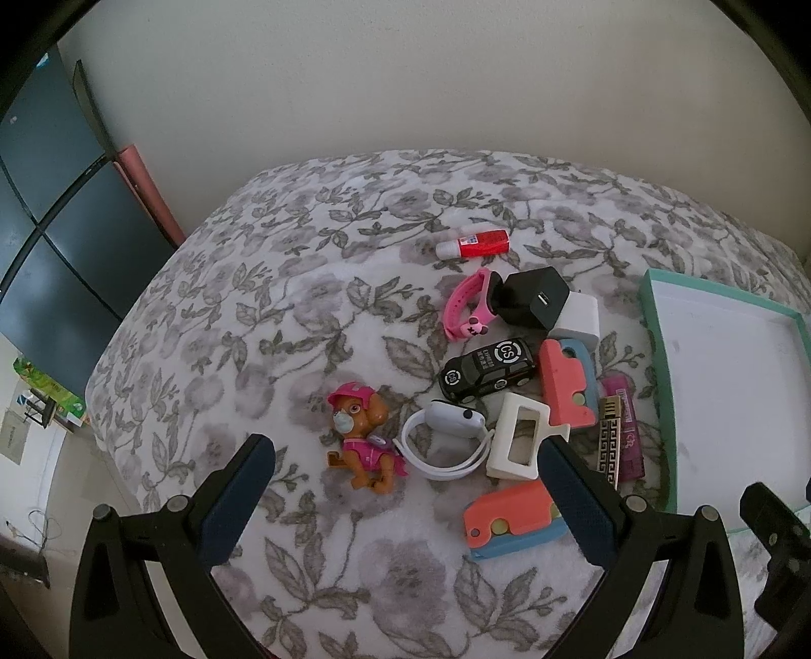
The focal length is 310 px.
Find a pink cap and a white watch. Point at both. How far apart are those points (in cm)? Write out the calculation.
Pink cap: pixel (356, 390), depth ≈ 21.1 cm
White watch: pixel (443, 417), depth ≈ 19.0 cm
Difference in the image plane ≈ 5.9 cm
Depth difference = 21.1 - 19.0 = 2.1 cm
Total distance = √(difference in the image plane² + depth difference²) = √(5.9² + 2.1²) = 6.3 cm
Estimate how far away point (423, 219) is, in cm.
35.6
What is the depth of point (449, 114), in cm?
43.4
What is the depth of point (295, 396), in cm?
25.7
